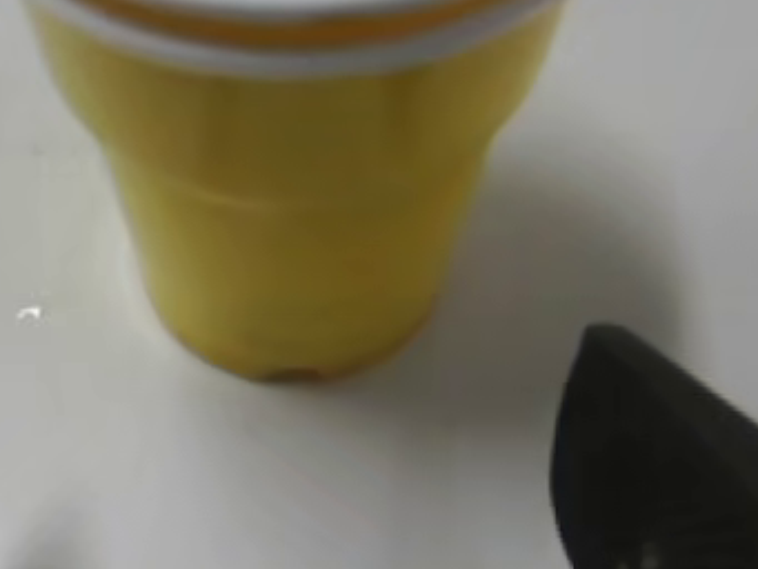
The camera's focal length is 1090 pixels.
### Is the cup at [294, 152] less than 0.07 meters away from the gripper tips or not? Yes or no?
Yes.

